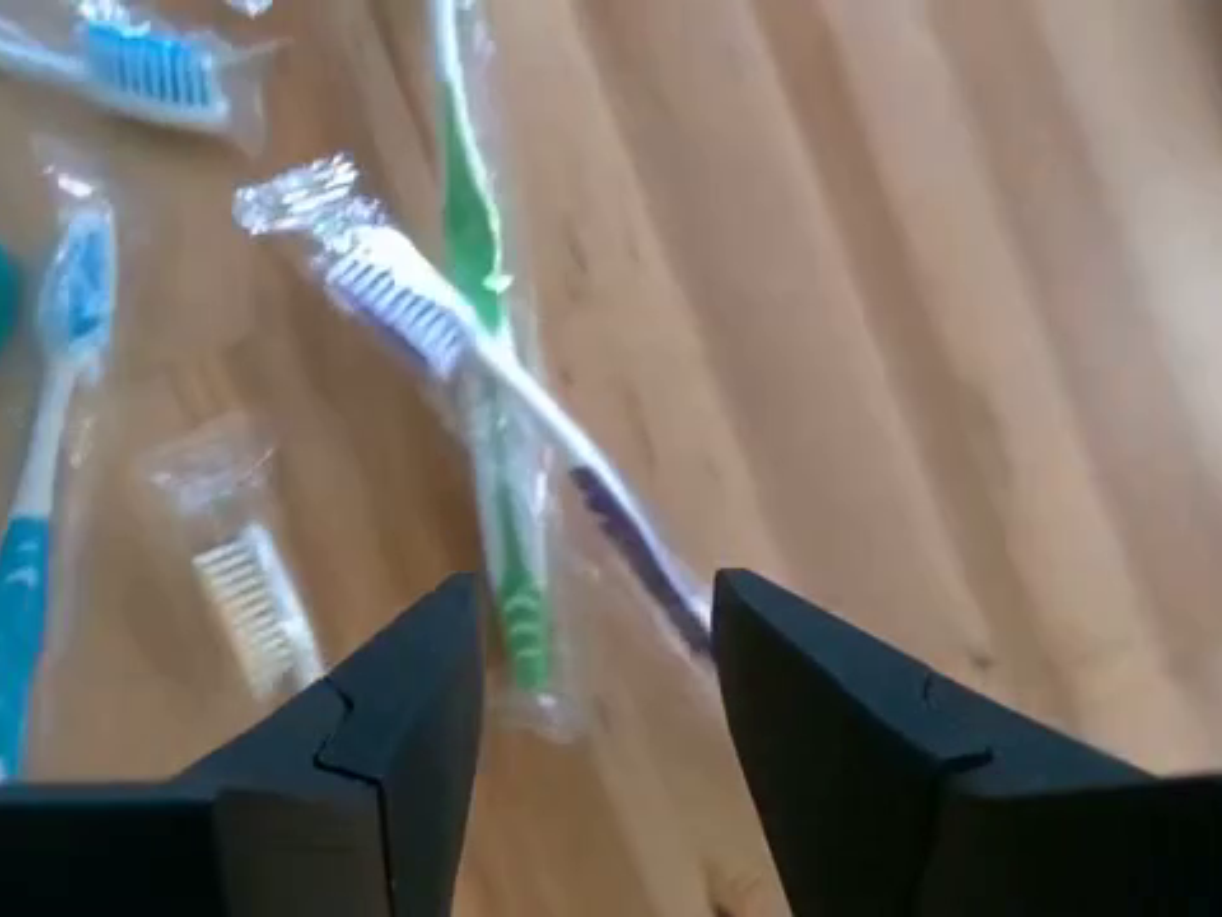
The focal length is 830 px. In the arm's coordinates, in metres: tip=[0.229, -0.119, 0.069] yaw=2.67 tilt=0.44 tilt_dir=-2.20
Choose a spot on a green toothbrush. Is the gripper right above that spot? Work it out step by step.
Green toothbrush: at (497, 406)
Going straight down, the gripper lands at: (556, 566)
Gap right in the image ~ -0.014 m
Gap up in the image ~ 0.033 m
Image right, in the arm's axes = (cos(yaw), sin(yaw)) = (cos(2.67), sin(2.67)) = (-0.891, 0.454)
Image up, in the arm's axes = (-sin(yaw), cos(yaw)) = (-0.454, -0.891)
Move = gap right * image right + gap up * image up = -0.014 * (-0.891, 0.454) + 0.033 * (-0.454, -0.891) = (-0.003, -0.036) m
New position = tip + move = (0.229, -0.119) + (-0.003, -0.036) = (0.226, -0.155) m
Distance to move = sqrt((-0.003)**2 + (-0.036)**2) = 0.036 m
Lined up (within 0.02 m)? 0.036 >= 0.02, so no
